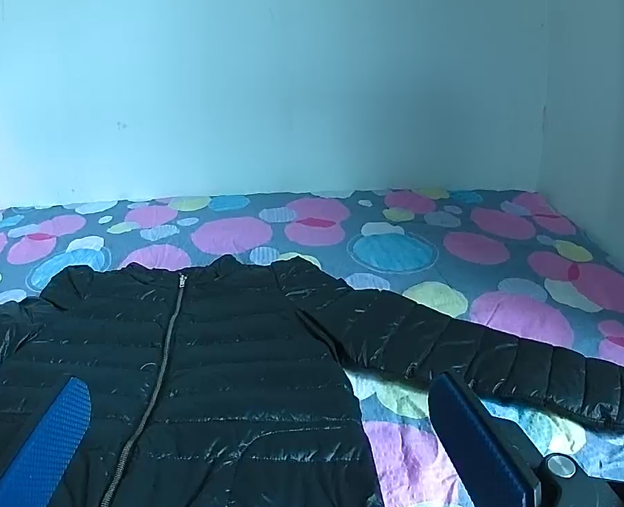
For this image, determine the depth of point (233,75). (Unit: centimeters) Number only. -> 89.8
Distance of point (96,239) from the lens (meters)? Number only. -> 0.780
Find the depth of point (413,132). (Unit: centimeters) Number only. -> 99.9
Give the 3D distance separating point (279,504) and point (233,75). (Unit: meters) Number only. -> 0.878
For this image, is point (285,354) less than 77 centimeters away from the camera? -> Yes.
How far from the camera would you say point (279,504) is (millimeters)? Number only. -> 273
